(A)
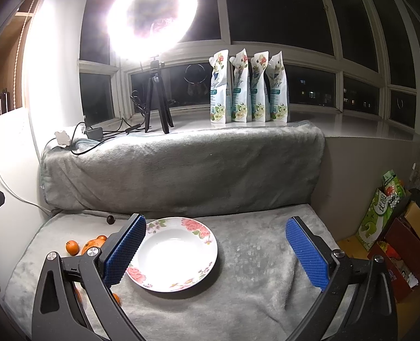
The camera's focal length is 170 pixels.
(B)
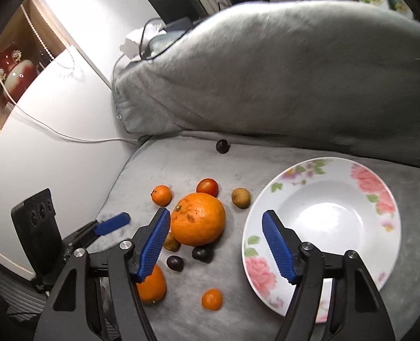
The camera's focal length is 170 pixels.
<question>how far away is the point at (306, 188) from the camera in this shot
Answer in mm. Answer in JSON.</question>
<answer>{"result_mm": 176}</answer>
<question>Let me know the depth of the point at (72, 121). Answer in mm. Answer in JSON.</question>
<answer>{"result_mm": 316}</answer>
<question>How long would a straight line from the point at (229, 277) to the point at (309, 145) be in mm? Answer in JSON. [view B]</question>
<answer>{"result_mm": 209}</answer>
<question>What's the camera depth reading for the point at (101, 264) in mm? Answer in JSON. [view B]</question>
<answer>{"result_mm": 61}</answer>
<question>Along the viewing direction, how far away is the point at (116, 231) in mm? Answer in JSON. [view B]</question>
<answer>{"result_mm": 315}</answer>
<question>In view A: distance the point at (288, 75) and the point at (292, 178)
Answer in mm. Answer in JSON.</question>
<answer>{"result_mm": 949}</answer>
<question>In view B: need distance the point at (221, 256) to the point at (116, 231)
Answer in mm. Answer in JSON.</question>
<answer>{"result_mm": 252}</answer>
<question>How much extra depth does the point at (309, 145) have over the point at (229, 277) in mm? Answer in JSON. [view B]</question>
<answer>{"result_mm": 38}</answer>
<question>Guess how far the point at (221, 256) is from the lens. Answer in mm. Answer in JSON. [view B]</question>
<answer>{"result_mm": 196}</answer>
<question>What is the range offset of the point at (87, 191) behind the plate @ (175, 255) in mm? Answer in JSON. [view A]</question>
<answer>{"result_mm": 80}</answer>
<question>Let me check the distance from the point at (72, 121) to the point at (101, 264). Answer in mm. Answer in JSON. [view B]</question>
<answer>{"result_mm": 433}</answer>
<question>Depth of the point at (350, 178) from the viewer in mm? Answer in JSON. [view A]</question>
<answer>{"result_mm": 381}</answer>
